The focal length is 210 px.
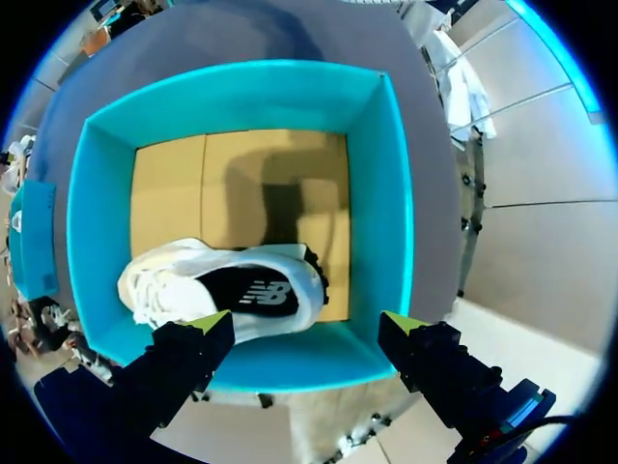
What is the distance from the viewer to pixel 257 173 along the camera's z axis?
267mm

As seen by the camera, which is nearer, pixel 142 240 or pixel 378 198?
pixel 378 198

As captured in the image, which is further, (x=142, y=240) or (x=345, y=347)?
(x=142, y=240)

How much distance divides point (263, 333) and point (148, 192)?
273 mm

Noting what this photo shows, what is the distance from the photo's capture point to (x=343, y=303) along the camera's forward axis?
28.5 centimetres

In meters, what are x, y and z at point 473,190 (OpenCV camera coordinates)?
(1.297, -0.355, 1.176)

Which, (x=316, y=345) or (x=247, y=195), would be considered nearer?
(x=316, y=345)

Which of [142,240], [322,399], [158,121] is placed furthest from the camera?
[322,399]

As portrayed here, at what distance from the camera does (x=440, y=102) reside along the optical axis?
30.5cm

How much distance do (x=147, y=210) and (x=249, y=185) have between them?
0.176 m

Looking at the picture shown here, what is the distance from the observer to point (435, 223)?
0.307 meters

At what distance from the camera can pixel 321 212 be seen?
0.913ft

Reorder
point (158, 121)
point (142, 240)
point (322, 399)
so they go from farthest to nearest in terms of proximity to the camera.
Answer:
point (322, 399) → point (142, 240) → point (158, 121)

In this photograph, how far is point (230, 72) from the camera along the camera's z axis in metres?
0.135

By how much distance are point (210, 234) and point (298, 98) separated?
20.9 cm

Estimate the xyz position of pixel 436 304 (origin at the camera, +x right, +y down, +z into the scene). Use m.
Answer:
(0.244, 0.127, 0.314)

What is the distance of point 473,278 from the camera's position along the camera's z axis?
1050 millimetres

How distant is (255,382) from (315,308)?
91 millimetres

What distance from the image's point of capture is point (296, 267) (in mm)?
189

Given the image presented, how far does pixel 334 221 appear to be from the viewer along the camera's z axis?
0.281 metres

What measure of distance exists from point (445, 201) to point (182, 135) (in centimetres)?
45.8

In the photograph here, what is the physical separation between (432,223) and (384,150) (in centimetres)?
20.3

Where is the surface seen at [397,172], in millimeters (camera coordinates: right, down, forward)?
(77, -55, 157)
